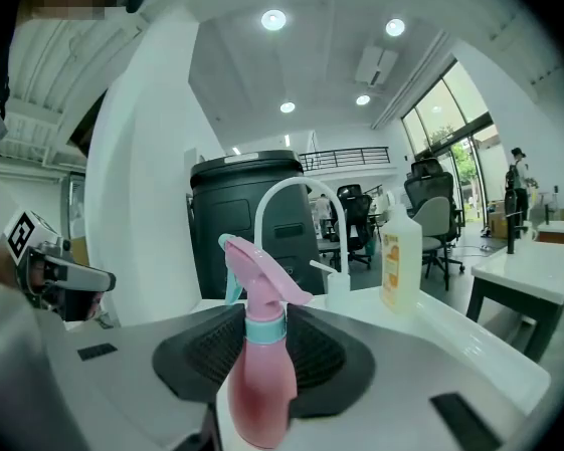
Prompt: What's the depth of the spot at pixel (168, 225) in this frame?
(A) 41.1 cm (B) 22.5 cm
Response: (A) 41.1 cm

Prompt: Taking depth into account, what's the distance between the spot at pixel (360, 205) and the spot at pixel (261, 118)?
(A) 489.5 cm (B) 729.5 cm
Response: (A) 489.5 cm

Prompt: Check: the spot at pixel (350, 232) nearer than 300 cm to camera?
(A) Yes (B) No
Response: (A) Yes

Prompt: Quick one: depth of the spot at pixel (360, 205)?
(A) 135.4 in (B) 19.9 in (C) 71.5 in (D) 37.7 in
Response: (C) 71.5 in

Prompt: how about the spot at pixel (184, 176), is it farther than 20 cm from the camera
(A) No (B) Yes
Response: (B) Yes

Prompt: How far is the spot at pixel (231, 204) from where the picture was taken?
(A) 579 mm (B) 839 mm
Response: (A) 579 mm

